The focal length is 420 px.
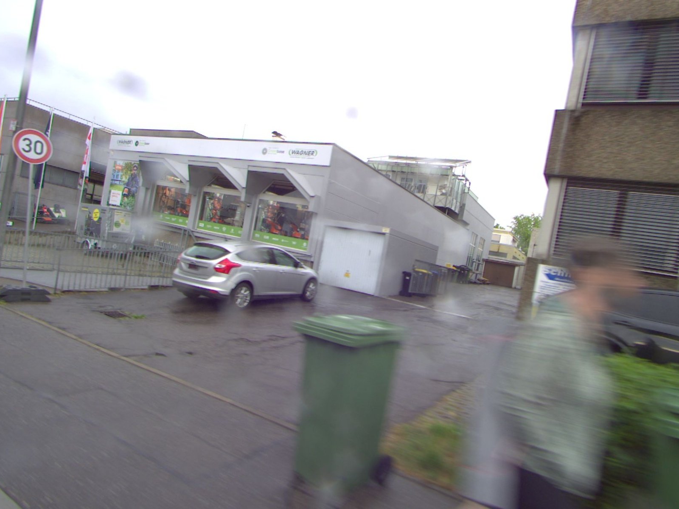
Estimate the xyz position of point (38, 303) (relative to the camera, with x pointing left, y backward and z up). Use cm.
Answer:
(549, -770, -87)

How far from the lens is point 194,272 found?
30.0 feet

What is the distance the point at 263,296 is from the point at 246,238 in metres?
8.89

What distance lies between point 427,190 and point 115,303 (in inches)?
1241

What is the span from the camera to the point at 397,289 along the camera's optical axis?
16.3m

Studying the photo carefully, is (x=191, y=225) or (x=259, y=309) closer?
(x=259, y=309)

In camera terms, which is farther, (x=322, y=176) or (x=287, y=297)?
(x=322, y=176)

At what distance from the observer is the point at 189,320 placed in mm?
8202

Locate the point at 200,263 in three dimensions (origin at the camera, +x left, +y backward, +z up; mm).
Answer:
(2980, -9042, -180)

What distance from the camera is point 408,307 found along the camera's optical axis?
13569 mm

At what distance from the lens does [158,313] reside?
28.0ft

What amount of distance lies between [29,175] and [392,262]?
1111 inches

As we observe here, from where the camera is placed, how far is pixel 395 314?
11.8 m

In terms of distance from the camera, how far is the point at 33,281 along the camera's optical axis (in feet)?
38.0

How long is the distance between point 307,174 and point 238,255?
8.15 m

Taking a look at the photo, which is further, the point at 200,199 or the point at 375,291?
the point at 200,199

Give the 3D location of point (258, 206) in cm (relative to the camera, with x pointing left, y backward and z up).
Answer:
(357, -1855, 201)

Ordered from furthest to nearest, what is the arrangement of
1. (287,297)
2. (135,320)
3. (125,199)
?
1. (125,199)
2. (287,297)
3. (135,320)

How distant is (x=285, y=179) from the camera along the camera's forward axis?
1699 centimetres

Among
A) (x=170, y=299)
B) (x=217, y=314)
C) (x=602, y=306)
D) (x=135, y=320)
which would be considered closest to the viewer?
(x=602, y=306)

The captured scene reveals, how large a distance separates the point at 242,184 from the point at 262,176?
3.84 ft

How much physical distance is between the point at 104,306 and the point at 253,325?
308 cm

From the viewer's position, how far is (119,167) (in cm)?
2322
